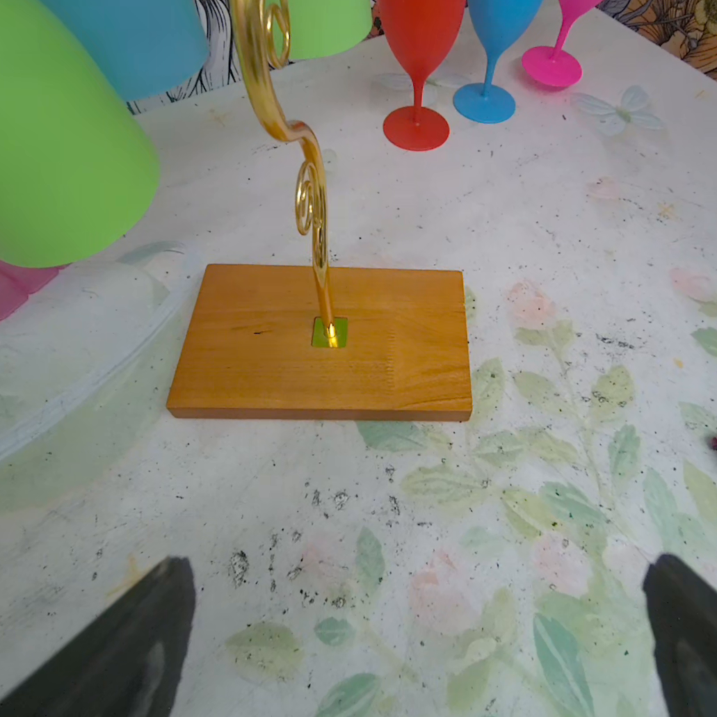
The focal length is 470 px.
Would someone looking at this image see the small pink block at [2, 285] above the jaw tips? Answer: yes
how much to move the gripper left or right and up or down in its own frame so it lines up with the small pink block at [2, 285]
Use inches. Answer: 13.3 inches to the left; 2.3 inches down
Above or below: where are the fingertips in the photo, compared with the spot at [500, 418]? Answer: below
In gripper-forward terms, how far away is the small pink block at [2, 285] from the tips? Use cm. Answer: 28.5 centimeters
